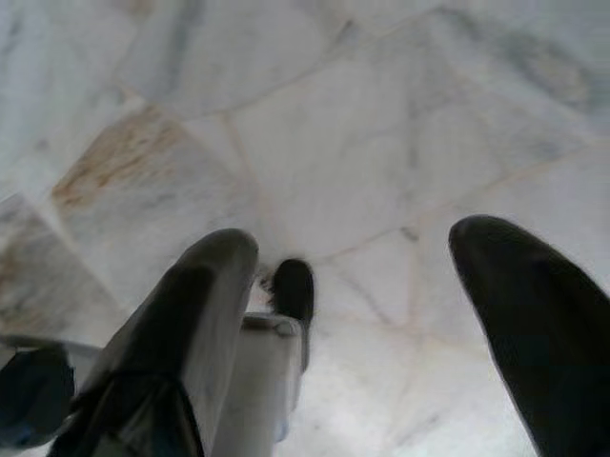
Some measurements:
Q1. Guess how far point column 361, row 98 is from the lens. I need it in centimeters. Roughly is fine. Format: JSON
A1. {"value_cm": 66}

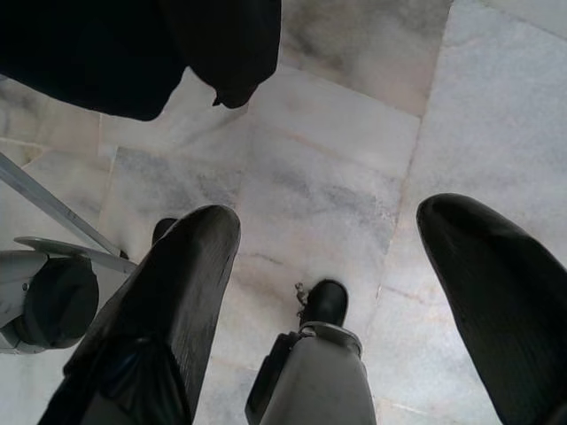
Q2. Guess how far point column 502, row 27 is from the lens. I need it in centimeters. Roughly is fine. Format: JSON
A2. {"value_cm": 61}

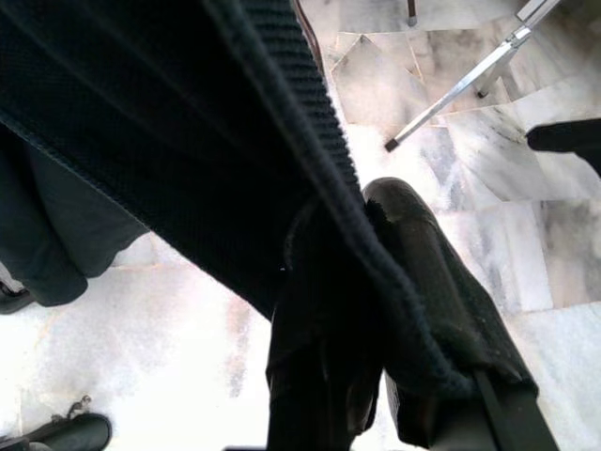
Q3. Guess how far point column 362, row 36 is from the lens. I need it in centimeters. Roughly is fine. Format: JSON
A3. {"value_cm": 114}

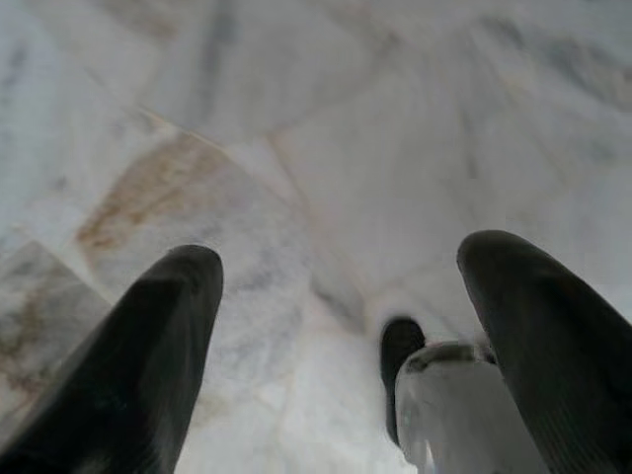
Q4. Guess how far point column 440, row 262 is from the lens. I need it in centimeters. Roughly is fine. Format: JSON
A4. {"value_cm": 64}

